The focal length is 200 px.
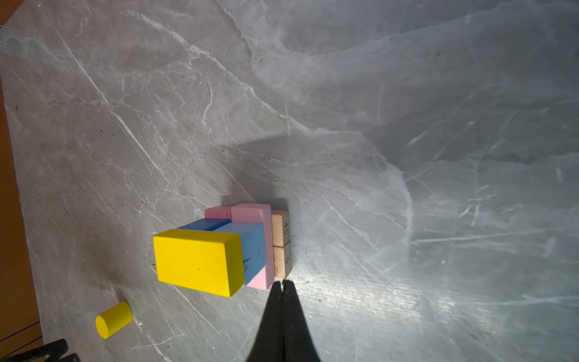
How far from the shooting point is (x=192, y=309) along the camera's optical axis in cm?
23.8

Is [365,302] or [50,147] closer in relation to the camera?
[365,302]

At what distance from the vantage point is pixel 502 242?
0.12 meters

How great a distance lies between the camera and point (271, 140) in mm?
176

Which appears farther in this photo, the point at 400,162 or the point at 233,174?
the point at 233,174

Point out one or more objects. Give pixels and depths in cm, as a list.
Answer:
- tan planks (281, 242): 16.4 cm

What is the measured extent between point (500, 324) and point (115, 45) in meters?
0.44

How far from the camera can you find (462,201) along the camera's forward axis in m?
0.12

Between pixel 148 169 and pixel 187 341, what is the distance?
0.20 m

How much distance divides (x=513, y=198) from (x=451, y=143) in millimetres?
42

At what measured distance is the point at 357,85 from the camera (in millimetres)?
144

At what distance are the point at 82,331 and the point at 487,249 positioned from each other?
0.59 m

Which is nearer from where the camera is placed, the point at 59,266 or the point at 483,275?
the point at 483,275

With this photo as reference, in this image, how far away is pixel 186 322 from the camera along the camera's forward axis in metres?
0.24

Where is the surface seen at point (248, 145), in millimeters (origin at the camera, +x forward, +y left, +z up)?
(187, 32, 26)

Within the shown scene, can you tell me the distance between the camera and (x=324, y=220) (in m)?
0.16

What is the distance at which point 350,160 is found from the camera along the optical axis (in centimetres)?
15.0

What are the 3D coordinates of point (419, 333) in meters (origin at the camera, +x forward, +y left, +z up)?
(0.141, -0.095, -0.103)
